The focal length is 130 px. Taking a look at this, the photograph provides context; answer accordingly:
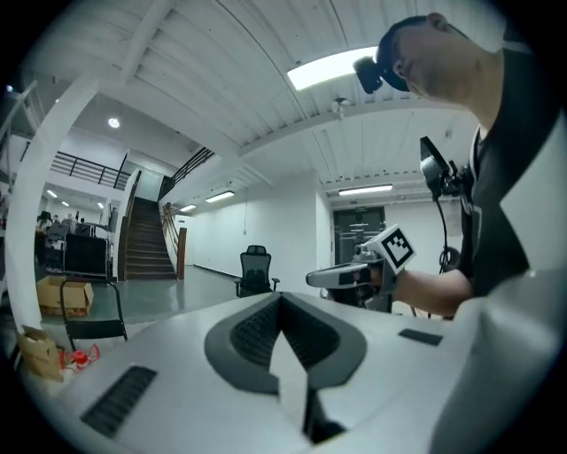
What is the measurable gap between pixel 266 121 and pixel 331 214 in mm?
3837

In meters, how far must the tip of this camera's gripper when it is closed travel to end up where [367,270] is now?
0.17

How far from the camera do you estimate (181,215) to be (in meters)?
4.76

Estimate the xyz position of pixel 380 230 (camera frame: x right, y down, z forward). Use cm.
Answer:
(350.9, 15.6, 410.6)

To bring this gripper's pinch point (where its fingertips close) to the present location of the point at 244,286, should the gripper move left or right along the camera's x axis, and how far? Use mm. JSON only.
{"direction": "left", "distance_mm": 581}

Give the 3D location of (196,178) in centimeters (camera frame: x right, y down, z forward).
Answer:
(-220.8, -124.7, 303.4)

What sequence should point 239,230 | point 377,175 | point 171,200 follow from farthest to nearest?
point 171,200 → point 239,230 → point 377,175

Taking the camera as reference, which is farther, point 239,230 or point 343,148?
point 239,230

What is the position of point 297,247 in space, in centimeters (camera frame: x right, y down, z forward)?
(32.9, 44.1, 273.3)

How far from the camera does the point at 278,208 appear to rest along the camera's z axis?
3102 millimetres

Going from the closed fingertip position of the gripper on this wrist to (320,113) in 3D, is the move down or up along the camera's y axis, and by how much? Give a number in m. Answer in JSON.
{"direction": "up", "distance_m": 1.556}

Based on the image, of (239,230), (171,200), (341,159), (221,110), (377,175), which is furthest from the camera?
(171,200)

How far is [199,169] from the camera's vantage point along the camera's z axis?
2.97 meters

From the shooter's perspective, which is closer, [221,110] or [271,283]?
[221,110]

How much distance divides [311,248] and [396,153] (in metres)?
2.52

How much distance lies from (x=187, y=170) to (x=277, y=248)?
411.5 cm

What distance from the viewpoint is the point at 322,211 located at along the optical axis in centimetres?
322.1

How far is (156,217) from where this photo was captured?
420.0 cm

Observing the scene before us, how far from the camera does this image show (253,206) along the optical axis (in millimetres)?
3526

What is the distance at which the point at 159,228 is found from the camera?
3855 millimetres

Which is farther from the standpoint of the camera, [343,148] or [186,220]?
[186,220]

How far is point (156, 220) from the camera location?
4078 mm

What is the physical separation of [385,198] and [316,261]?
345.9 centimetres

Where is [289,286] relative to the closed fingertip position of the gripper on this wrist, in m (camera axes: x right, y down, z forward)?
(0.161, 1.224, 2.577)

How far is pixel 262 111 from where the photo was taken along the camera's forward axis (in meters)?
1.44

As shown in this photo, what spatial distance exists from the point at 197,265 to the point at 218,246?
1.66 meters

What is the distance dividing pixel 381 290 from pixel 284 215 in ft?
9.33
